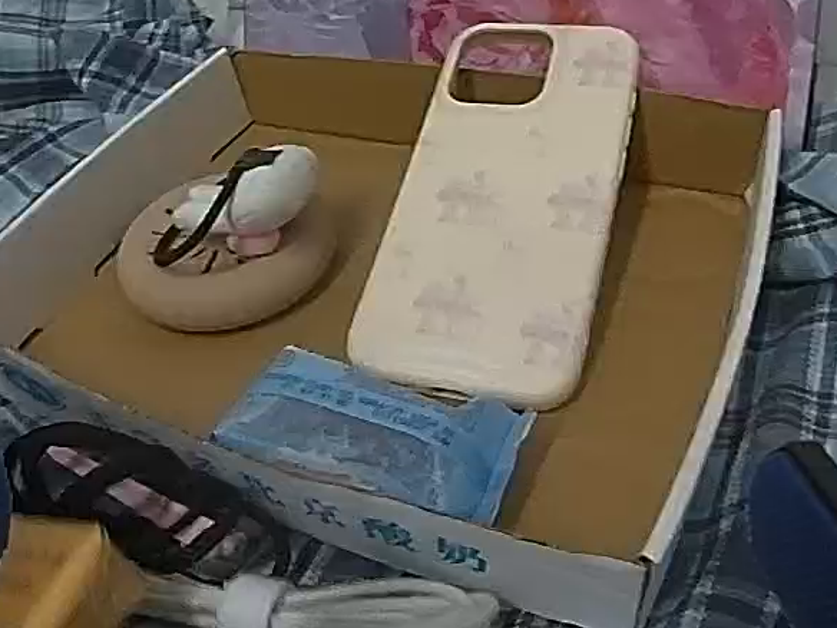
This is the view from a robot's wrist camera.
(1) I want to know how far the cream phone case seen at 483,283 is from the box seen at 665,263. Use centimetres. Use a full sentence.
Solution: The vector from the cream phone case seen at 483,283 to the box seen at 665,263 has a length of 6.8 centimetres.
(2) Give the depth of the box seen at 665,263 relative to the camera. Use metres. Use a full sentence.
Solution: The range from the camera to the box seen at 665,263 is 0.288 metres.
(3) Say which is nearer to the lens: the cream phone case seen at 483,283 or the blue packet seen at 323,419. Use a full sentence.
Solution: Between the cream phone case seen at 483,283 and the blue packet seen at 323,419, the one that comes first in depth is the blue packet.
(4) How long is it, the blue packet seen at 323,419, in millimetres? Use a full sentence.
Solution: Tip to tip, the blue packet seen at 323,419 measures about 72 millimetres.
